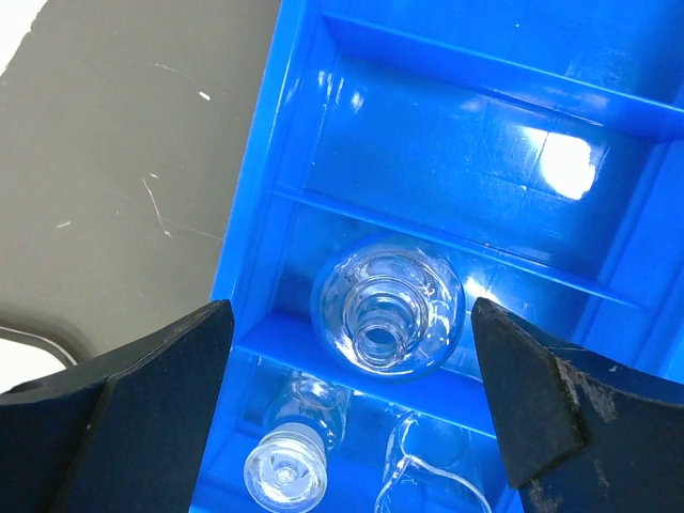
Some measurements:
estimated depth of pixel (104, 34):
260 millimeters
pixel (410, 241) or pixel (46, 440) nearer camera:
Pixel (46, 440)
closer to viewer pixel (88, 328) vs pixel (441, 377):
Pixel (441, 377)
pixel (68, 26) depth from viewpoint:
263 millimeters
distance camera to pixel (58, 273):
295 millimeters
